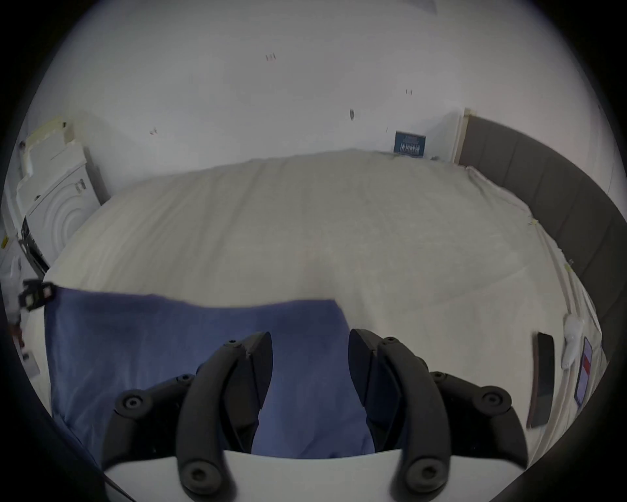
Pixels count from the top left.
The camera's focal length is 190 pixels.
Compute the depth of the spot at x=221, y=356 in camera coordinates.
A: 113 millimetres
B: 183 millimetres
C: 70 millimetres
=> C
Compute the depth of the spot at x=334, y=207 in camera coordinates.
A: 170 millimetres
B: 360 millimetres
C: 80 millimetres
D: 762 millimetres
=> B
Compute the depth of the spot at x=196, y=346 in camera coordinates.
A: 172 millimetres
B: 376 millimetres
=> A
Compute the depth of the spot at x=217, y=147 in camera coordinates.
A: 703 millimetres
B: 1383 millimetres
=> A
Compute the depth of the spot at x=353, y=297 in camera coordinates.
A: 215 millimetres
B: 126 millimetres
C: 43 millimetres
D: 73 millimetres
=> A
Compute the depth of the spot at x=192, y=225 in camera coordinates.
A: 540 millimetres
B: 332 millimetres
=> B
